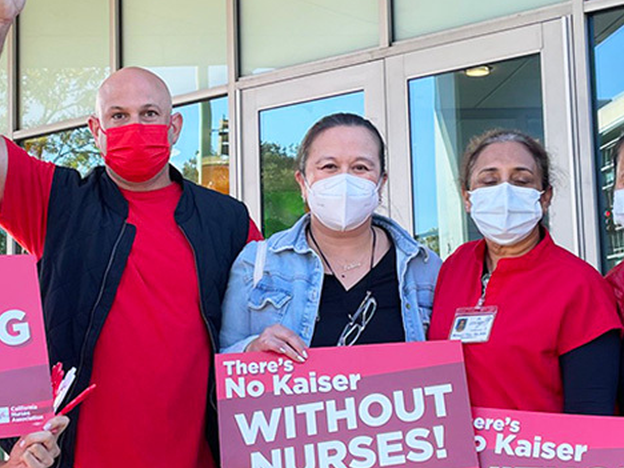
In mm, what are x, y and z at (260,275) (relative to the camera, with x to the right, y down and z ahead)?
(-133, 106, 2488)

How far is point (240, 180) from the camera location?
22.6ft

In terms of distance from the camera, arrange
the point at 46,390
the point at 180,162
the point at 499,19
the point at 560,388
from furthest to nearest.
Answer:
1. the point at 180,162
2. the point at 499,19
3. the point at 560,388
4. the point at 46,390

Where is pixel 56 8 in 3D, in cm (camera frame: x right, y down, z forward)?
(-214, -189, 807)

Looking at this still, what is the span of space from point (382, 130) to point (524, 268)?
3.77 m

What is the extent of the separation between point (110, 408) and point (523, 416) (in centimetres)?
98

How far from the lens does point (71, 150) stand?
7.87 m

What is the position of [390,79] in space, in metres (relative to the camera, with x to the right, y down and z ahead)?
(0.48, -0.97, 6.26)

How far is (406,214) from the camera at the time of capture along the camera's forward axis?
20.2ft

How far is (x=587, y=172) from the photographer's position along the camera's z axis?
5.61 meters

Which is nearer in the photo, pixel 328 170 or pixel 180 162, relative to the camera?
pixel 328 170

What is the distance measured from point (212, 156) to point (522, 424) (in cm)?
506

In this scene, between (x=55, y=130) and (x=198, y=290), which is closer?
(x=198, y=290)

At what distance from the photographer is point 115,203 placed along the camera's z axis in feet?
8.33

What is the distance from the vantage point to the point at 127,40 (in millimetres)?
7705

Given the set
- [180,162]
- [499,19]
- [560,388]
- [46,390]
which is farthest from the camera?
[180,162]

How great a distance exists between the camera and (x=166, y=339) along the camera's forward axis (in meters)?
2.39

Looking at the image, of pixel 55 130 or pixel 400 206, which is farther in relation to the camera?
pixel 55 130

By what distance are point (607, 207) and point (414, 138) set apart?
123cm

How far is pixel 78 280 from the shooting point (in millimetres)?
2422

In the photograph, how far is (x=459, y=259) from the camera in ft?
8.72

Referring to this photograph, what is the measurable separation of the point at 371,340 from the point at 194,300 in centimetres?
46

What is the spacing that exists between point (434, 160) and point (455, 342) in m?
3.87
